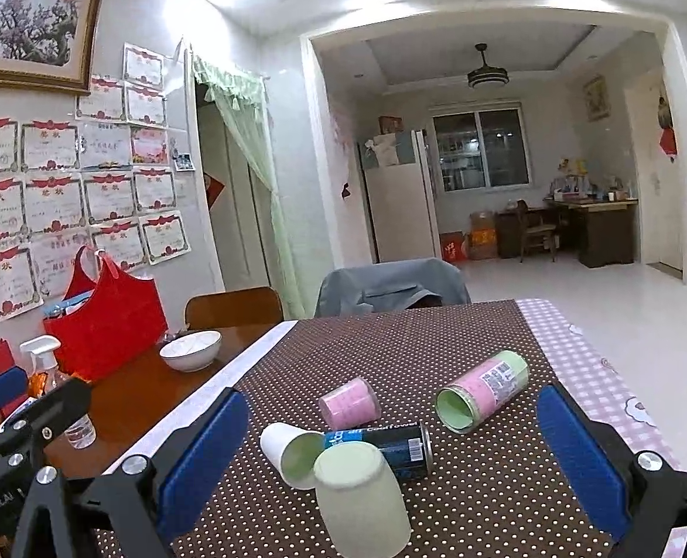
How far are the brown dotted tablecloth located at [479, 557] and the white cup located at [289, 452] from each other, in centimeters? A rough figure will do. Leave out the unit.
23
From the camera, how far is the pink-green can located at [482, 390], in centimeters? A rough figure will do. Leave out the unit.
40
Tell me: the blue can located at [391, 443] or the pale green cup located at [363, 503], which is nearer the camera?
pale green cup
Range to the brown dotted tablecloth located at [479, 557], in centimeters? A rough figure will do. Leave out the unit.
23
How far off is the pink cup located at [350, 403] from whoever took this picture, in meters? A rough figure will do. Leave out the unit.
0.46
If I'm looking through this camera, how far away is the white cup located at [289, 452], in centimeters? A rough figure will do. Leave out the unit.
36
